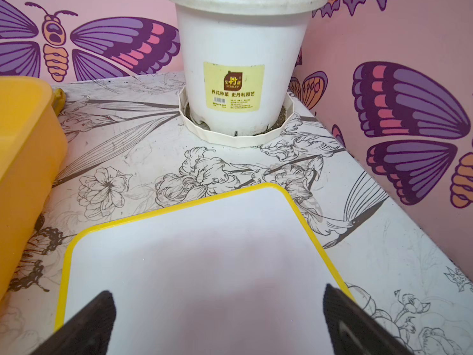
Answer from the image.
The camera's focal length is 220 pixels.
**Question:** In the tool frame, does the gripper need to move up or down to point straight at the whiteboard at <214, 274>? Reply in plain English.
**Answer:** In the end effector's frame, the vertical direction toward the whiteboard at <214, 274> is down.

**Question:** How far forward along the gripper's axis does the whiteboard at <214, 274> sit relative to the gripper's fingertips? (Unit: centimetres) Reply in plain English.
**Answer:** Moving straight along its axis, the tool tip reaches the level of the whiteboard at <214, 274> after 6.4 centimetres.

